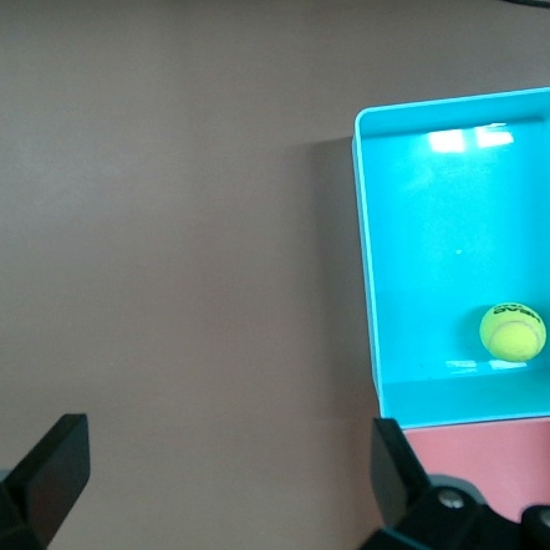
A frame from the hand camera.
| the tennis ball seen at (x=513, y=329) lateral side relative to the gripper | Right |
| the tennis ball seen at (x=513, y=329) approach depth from the gripper tips | 0.338 m |
